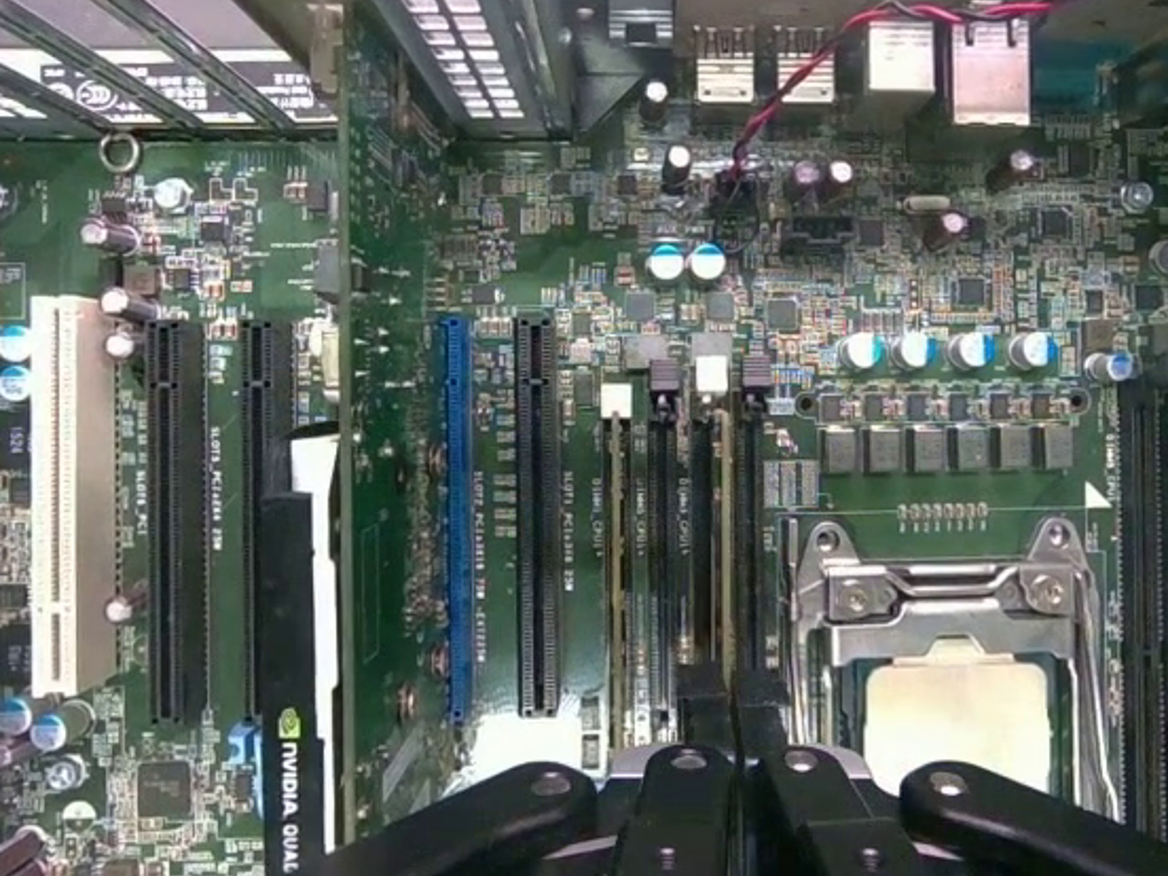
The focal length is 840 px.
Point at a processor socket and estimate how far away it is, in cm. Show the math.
Position in the image: (957, 678)
Edges: (866, 716), (1047, 714)
Size in the image = √((1047 - 866)² + (716 - 714)²) = 181 px
True size ≈ 4.3 cm
Distance = focal length · true size / size in the image = 840 · 4.3 / 181 = 20.0 cm
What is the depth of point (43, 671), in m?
0.18
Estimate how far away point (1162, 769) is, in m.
0.20
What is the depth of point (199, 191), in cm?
19.4
